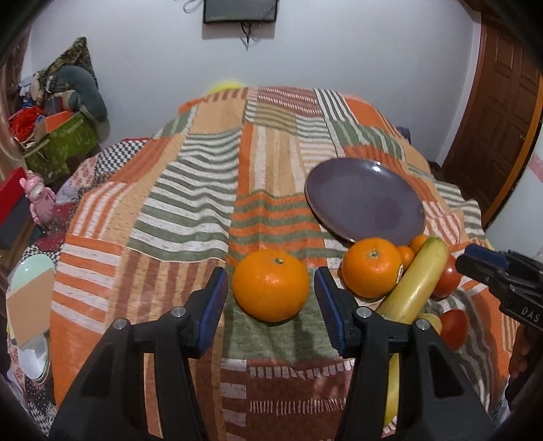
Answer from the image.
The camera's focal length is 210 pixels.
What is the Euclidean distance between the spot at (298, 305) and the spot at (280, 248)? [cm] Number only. 7.9
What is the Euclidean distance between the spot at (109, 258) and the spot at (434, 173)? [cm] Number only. 246.3
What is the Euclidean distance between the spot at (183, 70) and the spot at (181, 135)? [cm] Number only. 95.2
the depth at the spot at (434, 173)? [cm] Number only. 167.2
